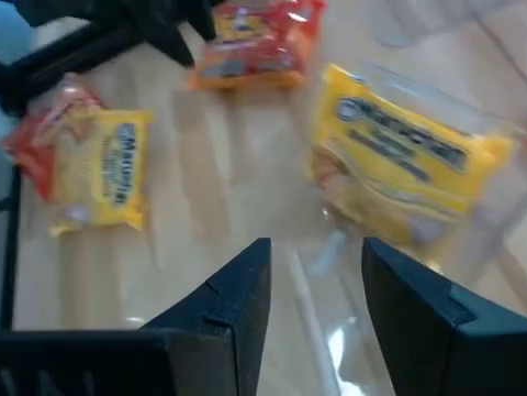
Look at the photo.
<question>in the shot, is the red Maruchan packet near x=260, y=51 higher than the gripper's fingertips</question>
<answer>yes</answer>
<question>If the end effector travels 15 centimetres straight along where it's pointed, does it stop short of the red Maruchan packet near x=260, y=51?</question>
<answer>yes</answer>
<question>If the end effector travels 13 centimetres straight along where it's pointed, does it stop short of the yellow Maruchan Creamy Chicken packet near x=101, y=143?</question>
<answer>yes</answer>
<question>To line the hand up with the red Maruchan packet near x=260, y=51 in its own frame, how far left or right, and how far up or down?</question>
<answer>1.6 inches left, 2.6 inches up</answer>
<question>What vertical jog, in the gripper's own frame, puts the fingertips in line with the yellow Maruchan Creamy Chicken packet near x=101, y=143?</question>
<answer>1.0 inches down</answer>
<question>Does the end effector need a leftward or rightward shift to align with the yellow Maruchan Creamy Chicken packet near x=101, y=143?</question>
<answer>left</answer>
